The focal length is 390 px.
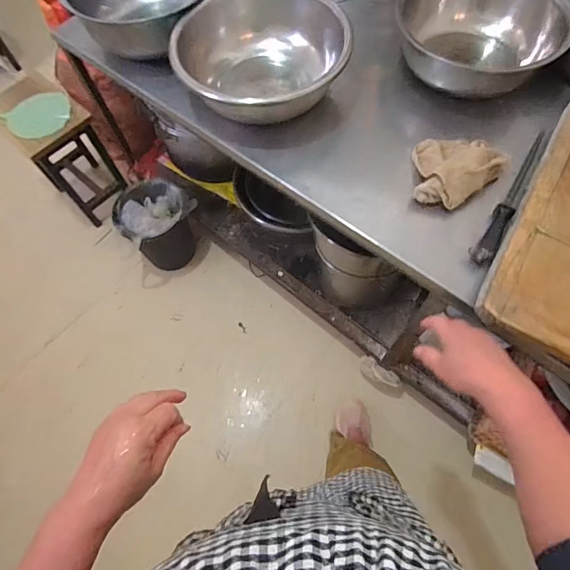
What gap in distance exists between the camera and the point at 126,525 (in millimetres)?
1217

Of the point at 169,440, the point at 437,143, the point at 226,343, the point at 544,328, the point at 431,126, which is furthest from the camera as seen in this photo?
the point at 226,343

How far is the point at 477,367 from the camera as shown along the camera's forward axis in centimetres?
41.3

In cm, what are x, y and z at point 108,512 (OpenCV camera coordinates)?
(-15.4, 19.8, 34.3)

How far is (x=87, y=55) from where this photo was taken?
1092mm

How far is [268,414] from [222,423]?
164mm

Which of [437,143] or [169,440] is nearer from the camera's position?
[169,440]

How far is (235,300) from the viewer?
60.74 inches

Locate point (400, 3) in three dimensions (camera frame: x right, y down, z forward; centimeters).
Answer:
(26.8, -65.1, 91.0)

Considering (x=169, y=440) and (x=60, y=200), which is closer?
(x=169, y=440)

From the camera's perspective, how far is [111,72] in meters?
1.086

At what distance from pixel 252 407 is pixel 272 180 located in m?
0.856

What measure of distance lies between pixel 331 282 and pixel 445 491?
2.460ft

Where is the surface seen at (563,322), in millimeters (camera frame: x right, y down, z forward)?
(443, 60, 626)

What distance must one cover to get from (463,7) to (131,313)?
1448mm

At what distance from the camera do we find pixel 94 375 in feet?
4.948

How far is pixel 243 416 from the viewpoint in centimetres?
138.4

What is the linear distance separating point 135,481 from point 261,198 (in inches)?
54.73

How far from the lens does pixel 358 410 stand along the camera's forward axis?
49.83 inches

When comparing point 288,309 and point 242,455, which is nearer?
point 242,455

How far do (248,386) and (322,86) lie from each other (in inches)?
39.39

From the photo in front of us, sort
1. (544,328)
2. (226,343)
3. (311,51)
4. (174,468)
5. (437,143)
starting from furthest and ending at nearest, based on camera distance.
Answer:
(226,343) > (174,468) > (311,51) > (437,143) > (544,328)

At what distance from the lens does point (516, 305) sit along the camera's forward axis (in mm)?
637
